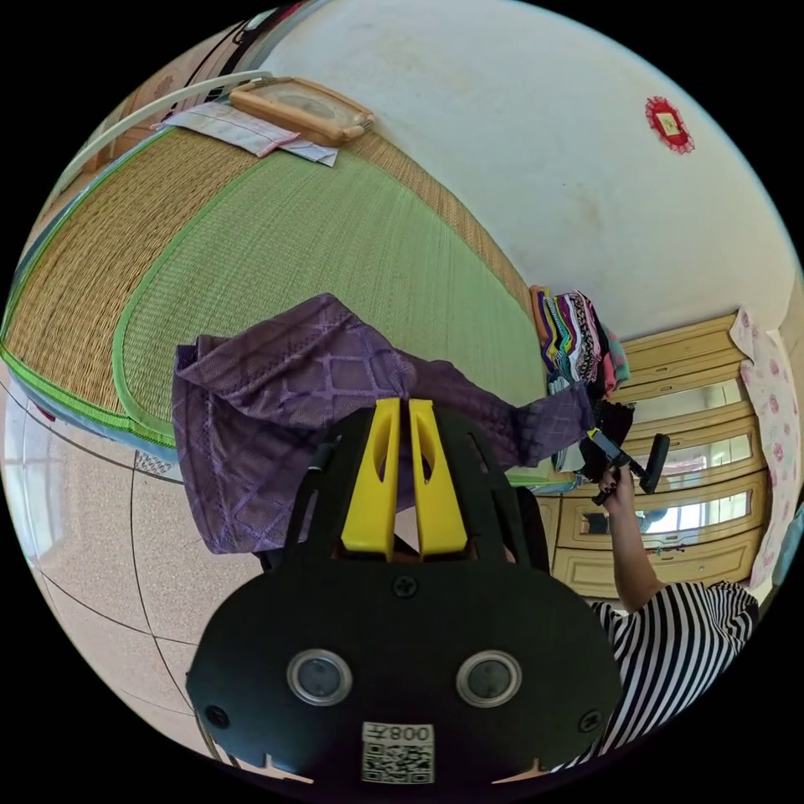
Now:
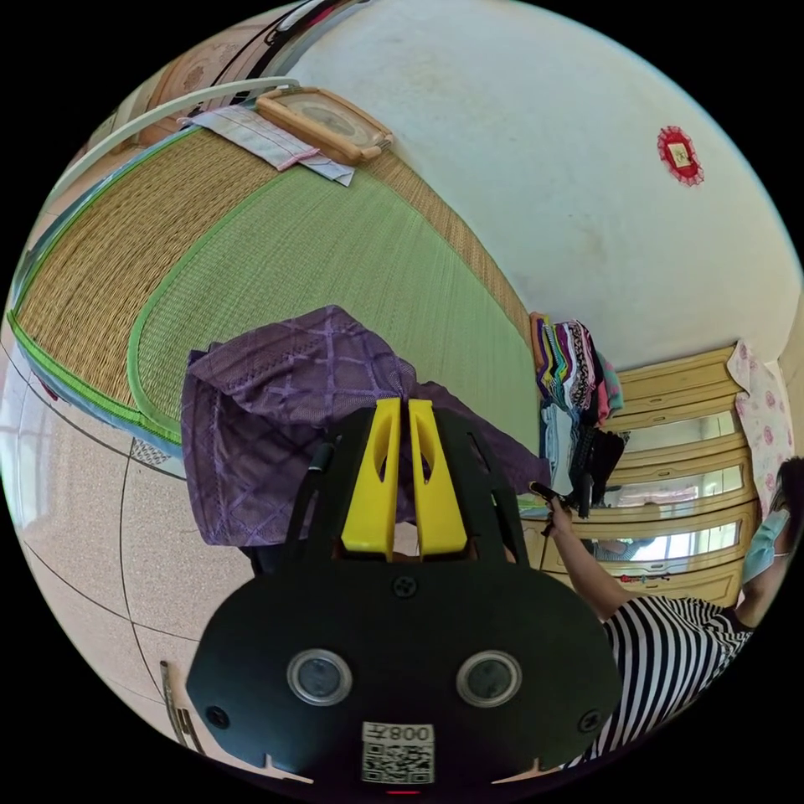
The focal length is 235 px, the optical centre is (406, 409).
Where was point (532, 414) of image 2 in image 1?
[539, 389]
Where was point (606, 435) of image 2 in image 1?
[614, 406]
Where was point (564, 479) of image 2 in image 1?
[576, 453]
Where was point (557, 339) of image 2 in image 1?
[559, 311]
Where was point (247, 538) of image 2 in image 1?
[255, 542]
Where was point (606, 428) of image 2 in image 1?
[614, 399]
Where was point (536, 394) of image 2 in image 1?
[542, 368]
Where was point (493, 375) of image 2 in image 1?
[499, 350]
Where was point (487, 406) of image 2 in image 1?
[495, 382]
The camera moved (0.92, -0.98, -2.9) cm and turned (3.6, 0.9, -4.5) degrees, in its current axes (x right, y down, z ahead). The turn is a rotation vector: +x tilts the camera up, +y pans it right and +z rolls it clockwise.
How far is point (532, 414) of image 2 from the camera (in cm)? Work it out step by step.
Match in image 1: (539, 389)
Lens distortion: too large to triangulate
Depth by eye ~ 118.4 cm
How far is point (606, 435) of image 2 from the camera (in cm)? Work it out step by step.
Match in image 1: (614, 406)
Lens distortion: too large to triangulate
Depth by eye ~ 137.9 cm
